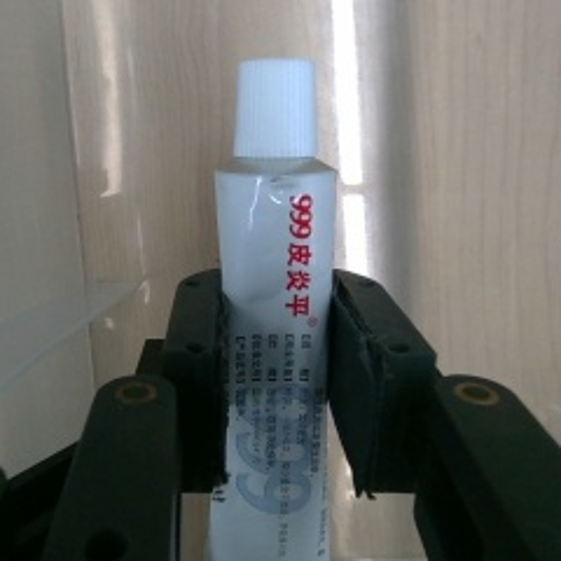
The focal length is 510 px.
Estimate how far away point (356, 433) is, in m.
0.082
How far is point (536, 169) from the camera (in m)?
0.143
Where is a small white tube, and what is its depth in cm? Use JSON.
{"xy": [274, 181], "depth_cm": 8.3}
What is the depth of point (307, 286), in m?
0.088
